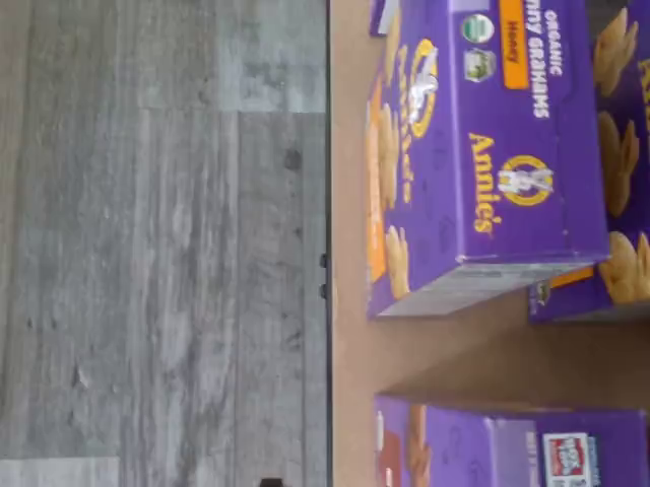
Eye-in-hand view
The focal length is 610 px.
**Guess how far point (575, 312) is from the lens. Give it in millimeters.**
I'd say 324 mm.

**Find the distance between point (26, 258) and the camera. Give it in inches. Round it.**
17 in.

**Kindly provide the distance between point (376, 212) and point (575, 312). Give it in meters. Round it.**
roughly 0.12 m

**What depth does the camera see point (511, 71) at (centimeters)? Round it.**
Point (511, 71) sits about 19 cm away.

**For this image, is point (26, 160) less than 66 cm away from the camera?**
Yes.

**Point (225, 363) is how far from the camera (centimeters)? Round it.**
43 cm from the camera.

